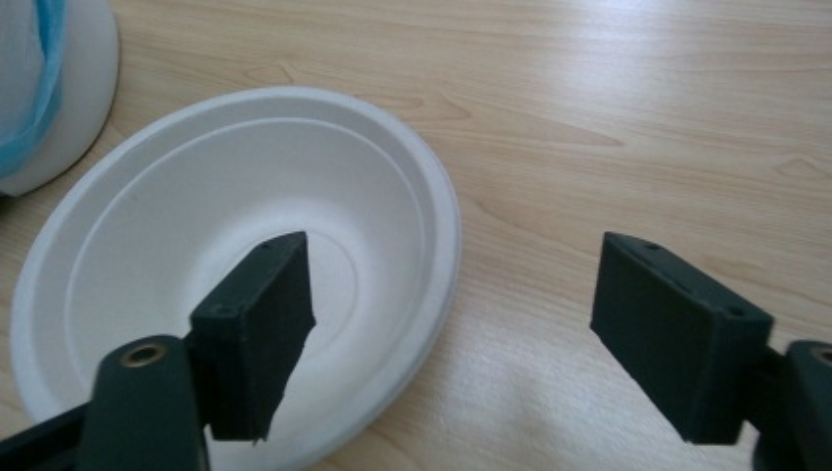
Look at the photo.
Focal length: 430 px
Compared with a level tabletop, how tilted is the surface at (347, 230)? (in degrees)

3°

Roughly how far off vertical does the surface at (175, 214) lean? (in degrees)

21°

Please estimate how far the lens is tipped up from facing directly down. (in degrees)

30°

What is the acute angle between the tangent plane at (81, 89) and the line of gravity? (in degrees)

8°

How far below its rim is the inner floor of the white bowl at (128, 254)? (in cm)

4.1 centimetres

